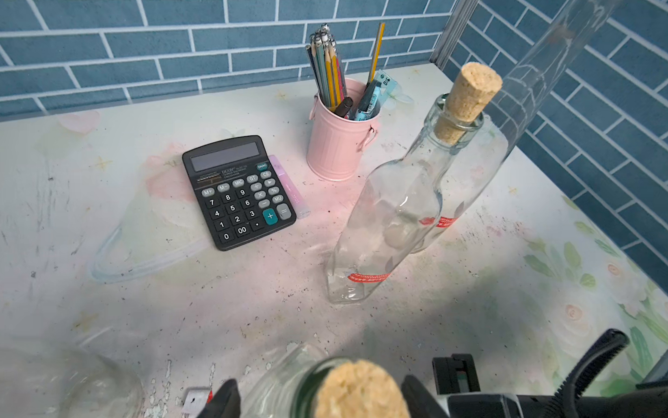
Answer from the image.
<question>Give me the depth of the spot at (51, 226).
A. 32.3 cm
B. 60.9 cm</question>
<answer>A</answer>
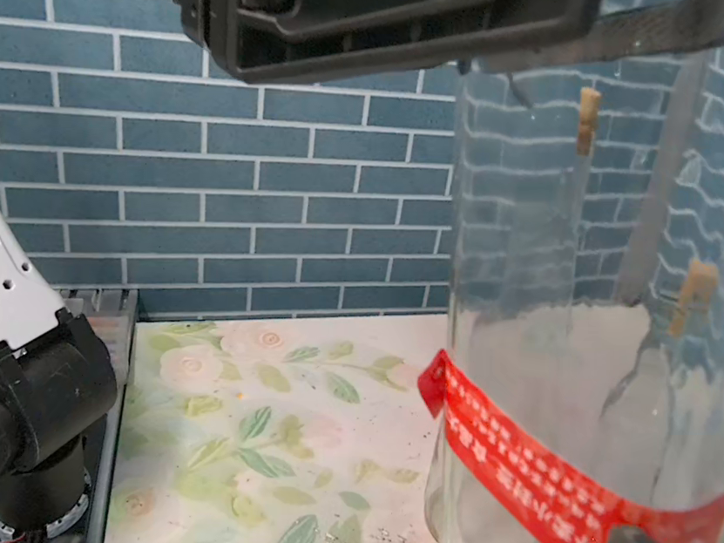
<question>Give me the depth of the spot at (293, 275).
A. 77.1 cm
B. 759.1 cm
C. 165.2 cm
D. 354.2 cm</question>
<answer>A</answer>
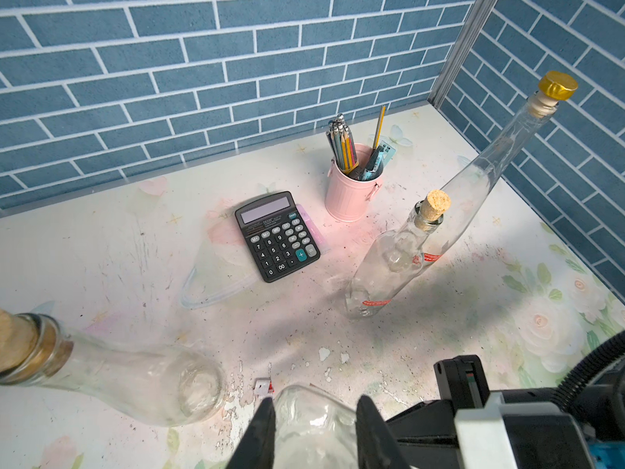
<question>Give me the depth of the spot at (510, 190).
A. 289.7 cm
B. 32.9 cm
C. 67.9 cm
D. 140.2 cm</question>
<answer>C</answer>
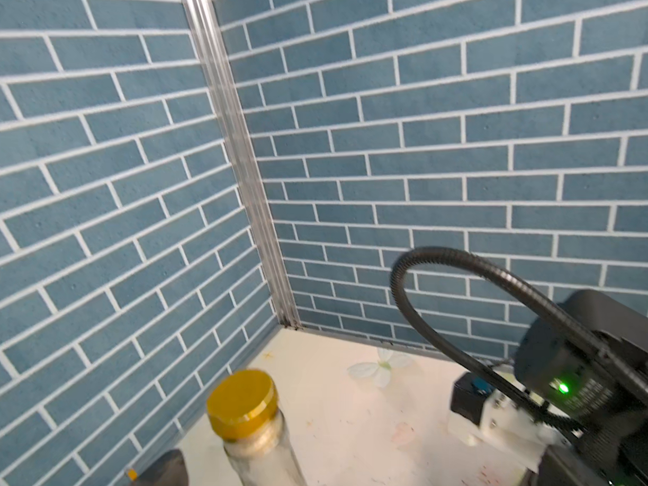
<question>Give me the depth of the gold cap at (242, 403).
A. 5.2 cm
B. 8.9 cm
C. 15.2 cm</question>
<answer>C</answer>
